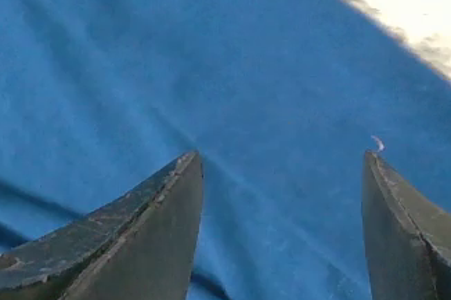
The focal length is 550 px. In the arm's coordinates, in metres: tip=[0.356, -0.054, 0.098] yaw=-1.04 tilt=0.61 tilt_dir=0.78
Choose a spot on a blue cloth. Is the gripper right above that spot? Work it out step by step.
Blue cloth: at (101, 26)
Spot straight below the gripper: (321, 88)
Error right in the picture ≈ -0.097 m
Error up in the picture ≈ 0.023 m
Picture right, in the arm's axes = (cos(yaw), sin(yaw)) = (cos(-1.04), sin(-1.04)) = (0.506, -0.862)
Picture up, in the arm's axes = (-sin(yaw), cos(yaw)) = (0.862, 0.506)
Move = error right × picture right + error up × picture up = -0.097 × (0.506, -0.862) + 0.023 × (0.862, 0.506) = (-0.029, 0.095) m
Goal = tip + move = (0.356, -0.054) + (-0.029, 0.095) = (0.327, 0.041) m
Distance to move = √((-0.029)² + 0.095²) = 0.099 m
Lined up (within 0.02 m)? 0.099 ≥ 0.02, so no
